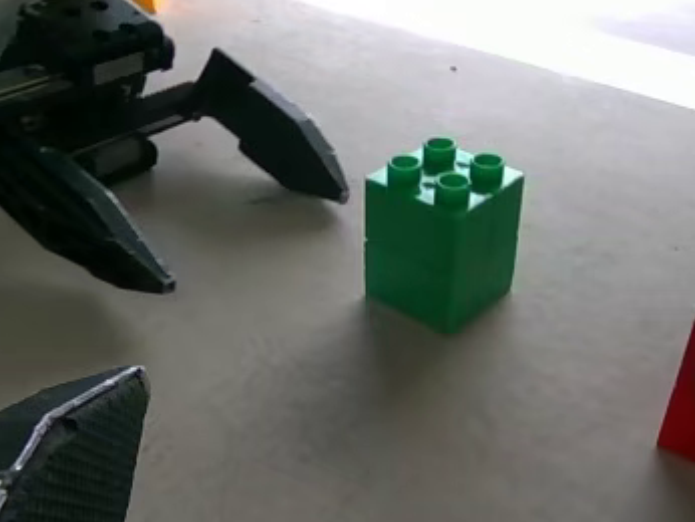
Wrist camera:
Which is nearest the camera out of the point at (573, 173) and the point at (107, 464)? Checking the point at (573, 173) against the point at (107, 464), the one with less depth is the point at (107, 464).
What's the depth of the point at (274, 167) in this frame? A rough figure will do. The picture puts the point at (274, 167) at a depth of 29 centimeters.
So how far away from us is the point at (601, 207) in this picture? A rough figure will do. The z-distance from the camera to the point at (601, 207) is 27 centimeters.
The point at (81, 352) is how far from the camera? A rough figure will do. The camera is separated from the point at (81, 352) by 22 centimeters.
If I'm looking through this camera, how far away is the point at (541, 494)? A rough figure will do. The depth of the point at (541, 494) is 17 centimeters.
Please tell me the depth of the point at (366, 378) as seen from the camera. A rough figure will do. The point at (366, 378) sits 21 centimeters from the camera.
